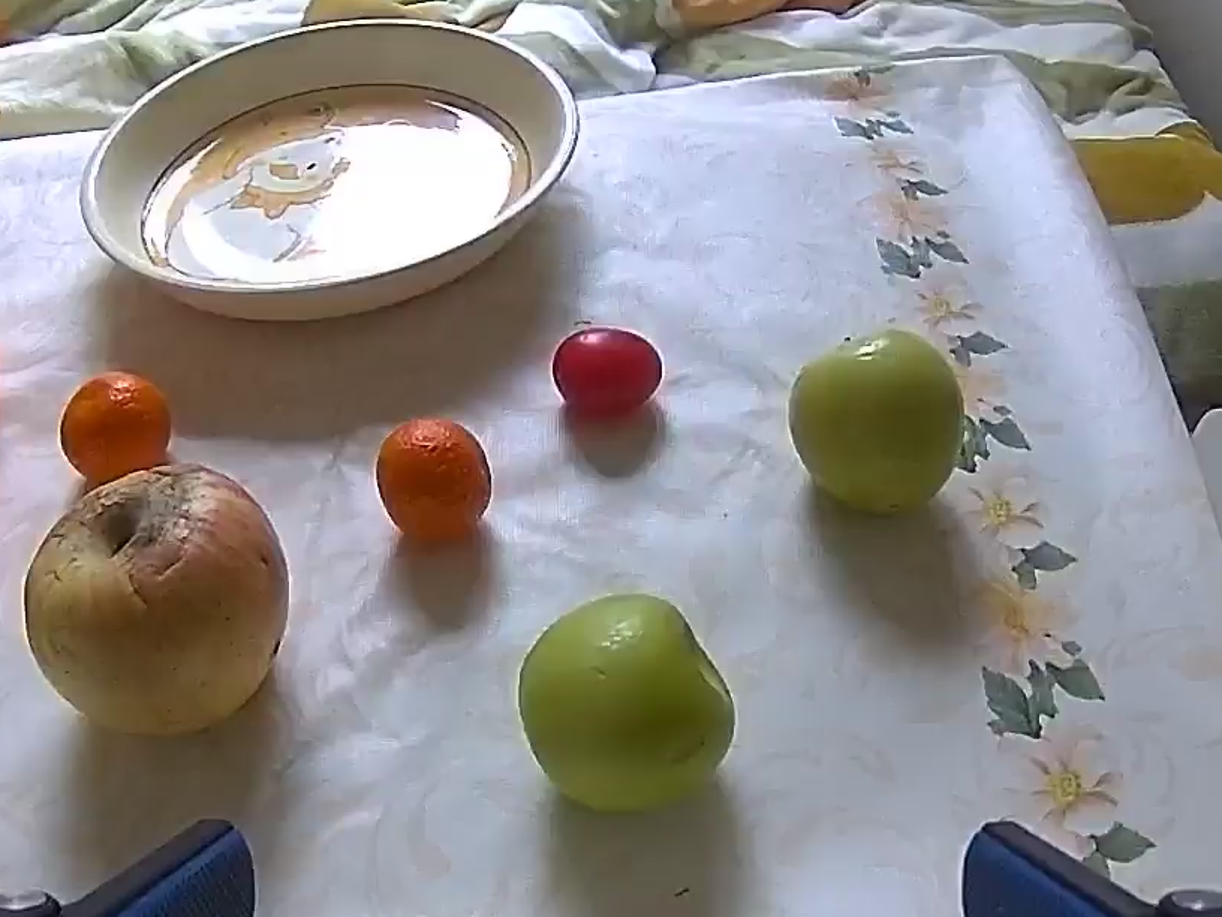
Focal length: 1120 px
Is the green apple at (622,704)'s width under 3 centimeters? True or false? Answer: False
